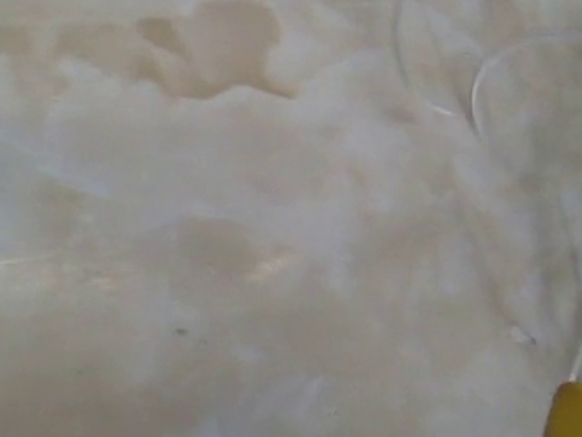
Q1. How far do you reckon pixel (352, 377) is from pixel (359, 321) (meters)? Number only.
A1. 0.015

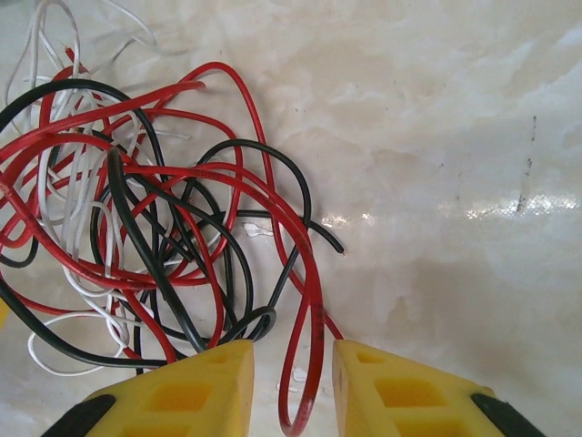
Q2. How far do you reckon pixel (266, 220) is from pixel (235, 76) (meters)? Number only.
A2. 0.069

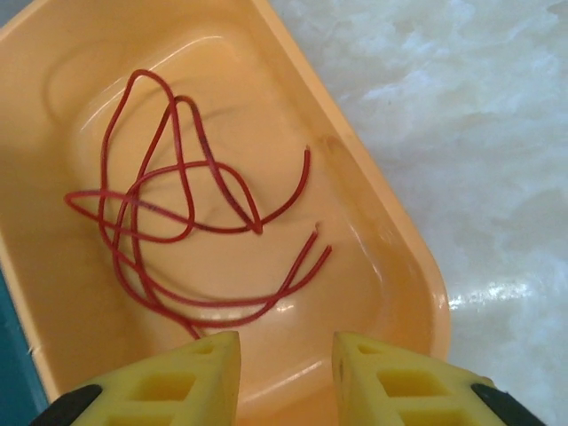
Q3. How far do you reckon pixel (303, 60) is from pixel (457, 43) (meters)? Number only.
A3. 0.107

